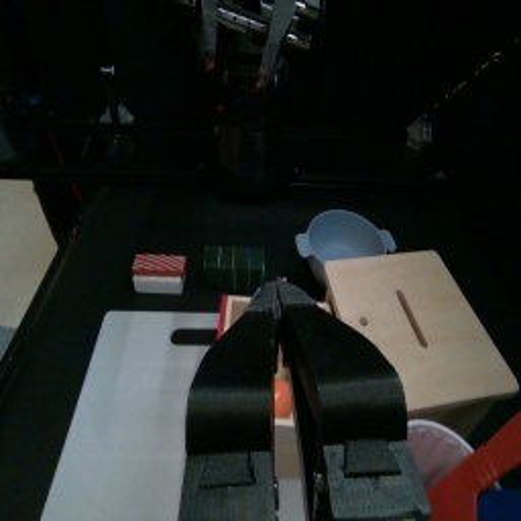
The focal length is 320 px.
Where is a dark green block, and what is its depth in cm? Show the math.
Pixel: (235, 261)
Edges: (204, 268), (263, 271)
Size in the image = sqrt((263 - 204)**2 + (271 - 268)**2) = 59 px
Physical size ~ 8.8 cm
Depth = focal length * physical size / size in the image = 320 * 8.8 / 59 = 47.7 cm
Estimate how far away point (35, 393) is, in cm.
38.0
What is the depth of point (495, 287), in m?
0.530
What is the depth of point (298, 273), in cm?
53.5
